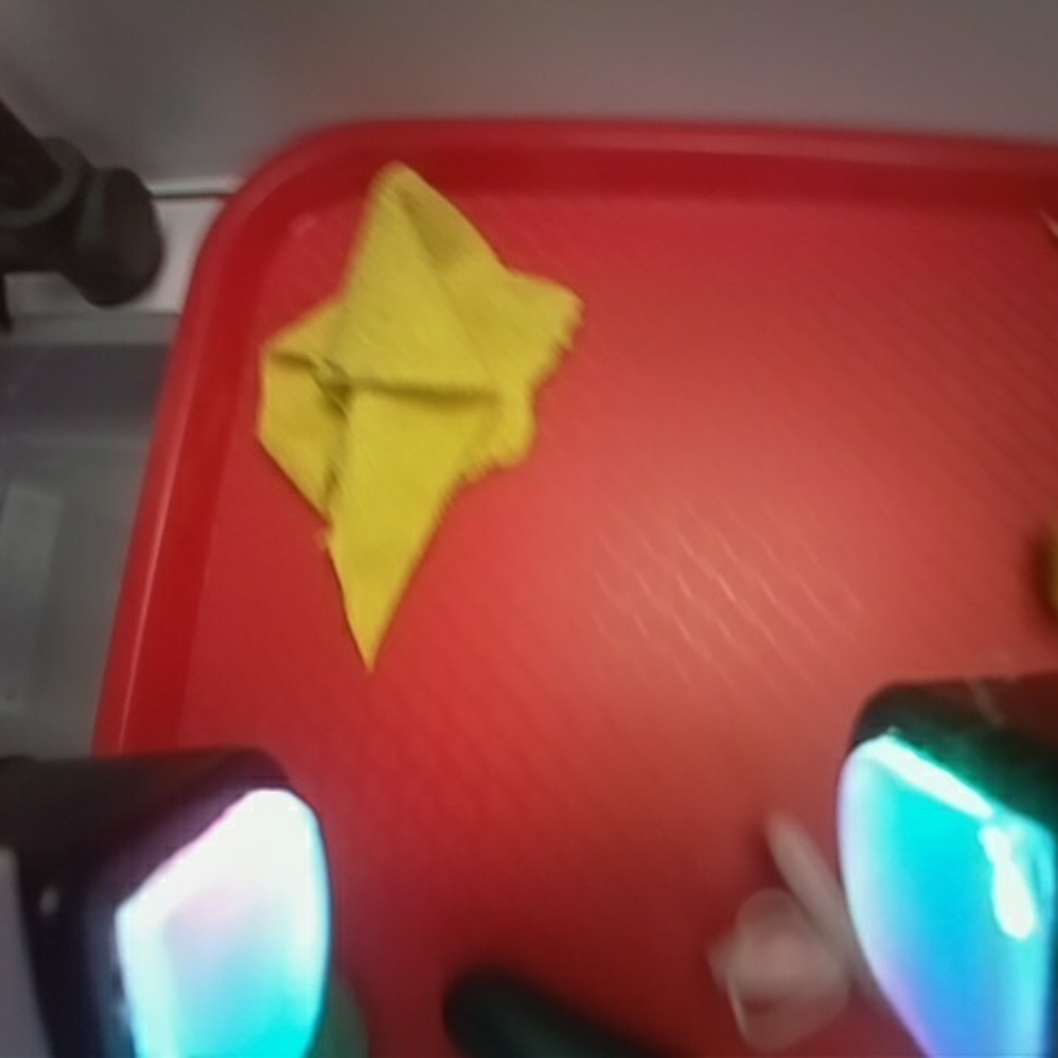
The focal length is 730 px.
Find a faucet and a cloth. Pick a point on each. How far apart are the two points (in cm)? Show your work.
Faucet: pixel (38, 210), depth ≈ 19.2 cm
Cloth: pixel (400, 384), depth ≈ 21.1 cm
Difference in the image plane ≈ 11.2 cm
Depth difference = 21.1 - 19.2 = 1.9 cm
Straight-line distance = √(difference in the image plane² + depth difference²) = √(11.2² + 1.9²) = 11.4 cm
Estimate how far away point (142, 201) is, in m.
0.220
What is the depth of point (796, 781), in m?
0.198
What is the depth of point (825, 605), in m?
0.208
